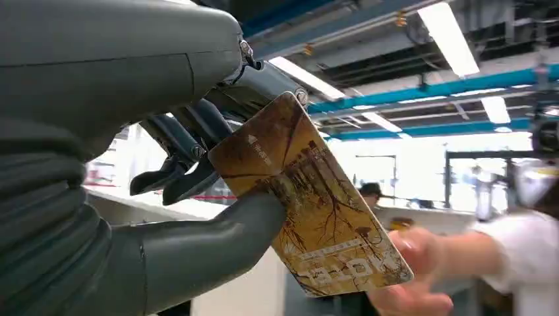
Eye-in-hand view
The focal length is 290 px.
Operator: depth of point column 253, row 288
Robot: 20.9 in.
